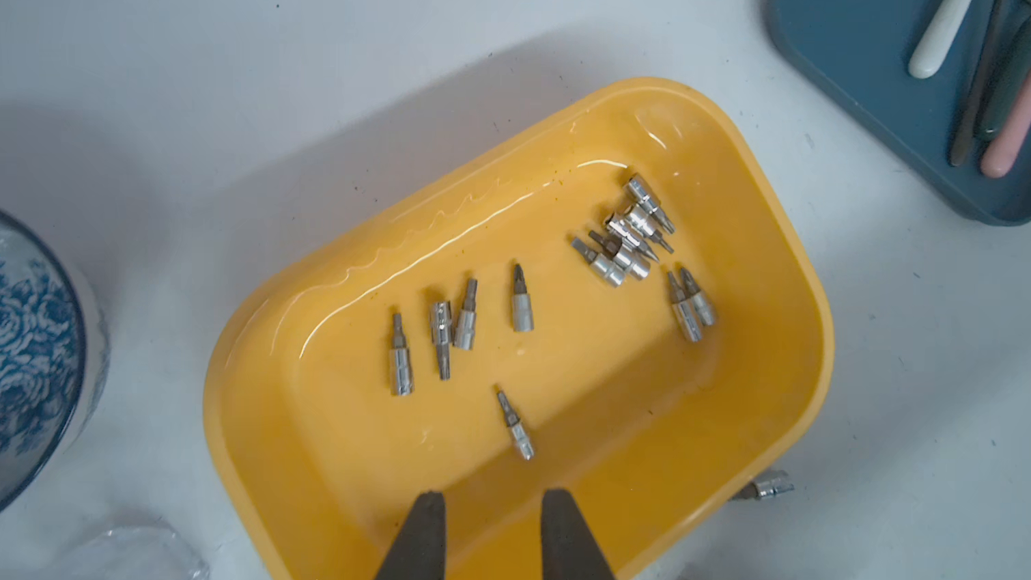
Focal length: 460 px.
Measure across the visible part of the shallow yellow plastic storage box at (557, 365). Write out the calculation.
True size ≈ 25.6 cm
Opposite edges: (253, 539), (793, 231)
Size in pixels = √((793 − 253)² + (539 − 231)²) = 622 px
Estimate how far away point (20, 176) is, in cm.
22.1
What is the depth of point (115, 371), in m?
0.217
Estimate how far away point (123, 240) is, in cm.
22.5
